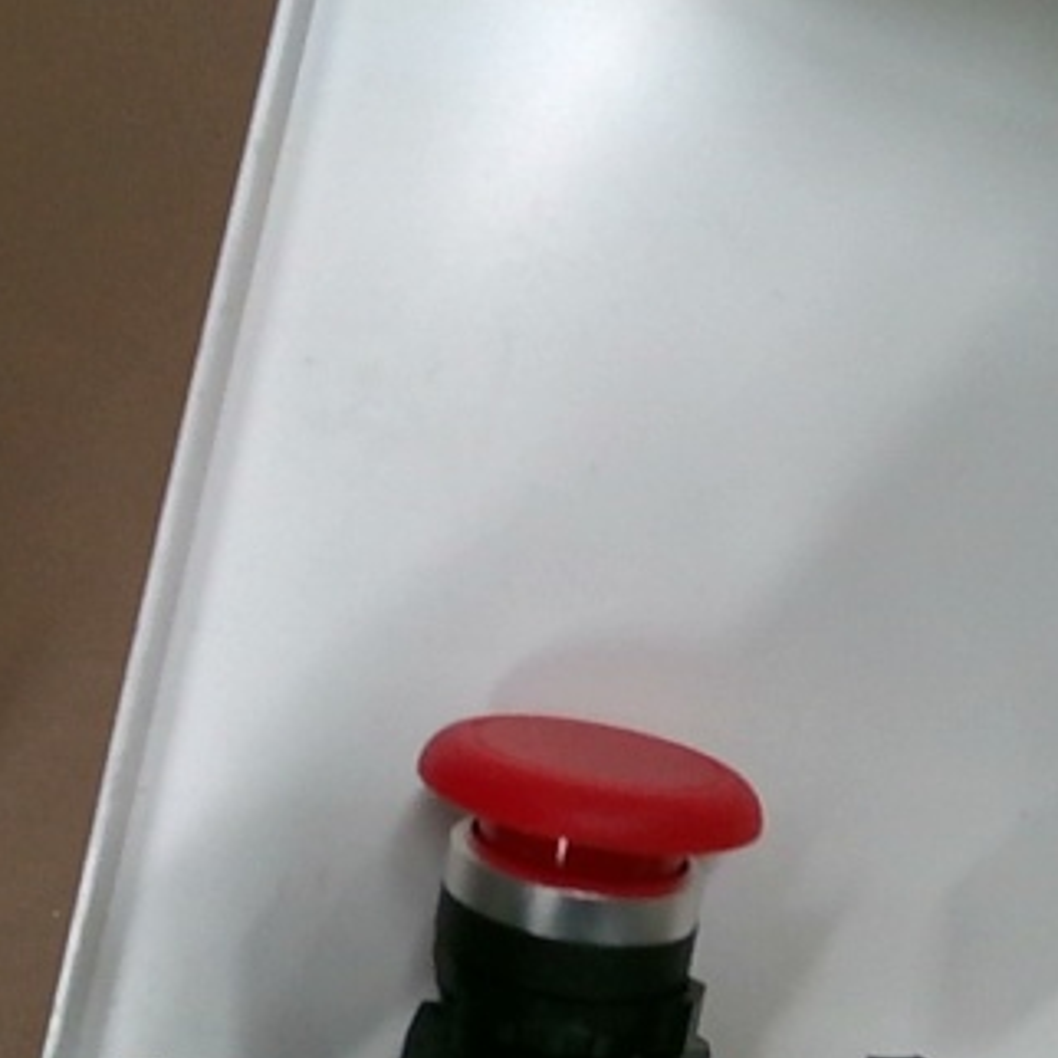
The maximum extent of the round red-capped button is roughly 3.7 cm.
